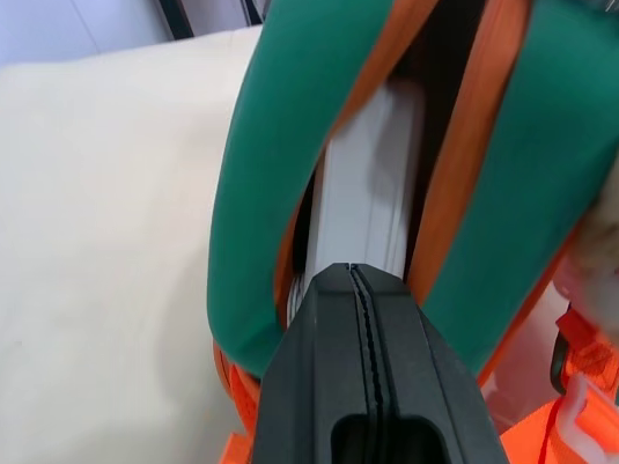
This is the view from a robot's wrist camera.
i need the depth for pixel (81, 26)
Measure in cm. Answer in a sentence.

From the lens, pixel (81, 26) is about 82.6 centimetres away.

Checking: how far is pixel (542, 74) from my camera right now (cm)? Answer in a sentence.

Pixel (542, 74) sits 8.3 centimetres from the camera.

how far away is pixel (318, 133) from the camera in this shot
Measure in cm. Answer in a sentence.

The range from the camera to pixel (318, 133) is 9.3 centimetres.

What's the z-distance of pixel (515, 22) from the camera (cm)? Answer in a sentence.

The distance from the camera to pixel (515, 22) comes out to 8.2 centimetres.

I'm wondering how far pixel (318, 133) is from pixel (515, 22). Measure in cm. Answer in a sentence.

The segment joining pixel (515, 22) and pixel (318, 133) has a length of 4.1 centimetres.

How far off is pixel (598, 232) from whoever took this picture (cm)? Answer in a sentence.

Pixel (598, 232) lies at roughly 9.6 centimetres from the camera.

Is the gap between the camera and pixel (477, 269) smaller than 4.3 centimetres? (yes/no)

No

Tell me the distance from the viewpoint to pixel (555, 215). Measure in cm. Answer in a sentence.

The distance between the lens and pixel (555, 215) is 9.3 centimetres.

